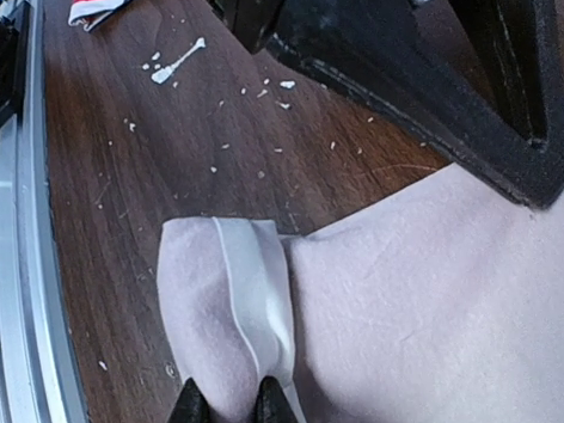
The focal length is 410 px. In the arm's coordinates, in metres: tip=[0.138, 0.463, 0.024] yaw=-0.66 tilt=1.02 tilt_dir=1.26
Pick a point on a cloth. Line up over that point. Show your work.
Cloth: pixel (246, 312)
Where the gripper would land: (263, 394)
Gap right in the image ~ 0.009 m (measured parallel to the ground, though from here the point appears left of the landing spot)
Gap up in the image ~ 0.020 m
Image right, in the arm's axes = (cos(yaw), sin(yaw)) = (cos(-0.66), sin(-0.66)) = (0.790, -0.613)
Image up, in the arm's axes = (-sin(yaw), cos(yaw)) = (0.613, 0.790)
Move = gap right * image right + gap up * image up = 0.009 * (0.790, -0.613) + 0.020 * (0.613, 0.790) = (0.019, 0.010) m
Goal = tip + move = (0.138, 0.463) + (0.019, 0.010) = (0.157, 0.473) m
Length of the move = sqrt(0.019**2 + 0.010**2) = 0.021 m
Lined up already (within 0.02 m)? 0.021 >= 0.02, so no
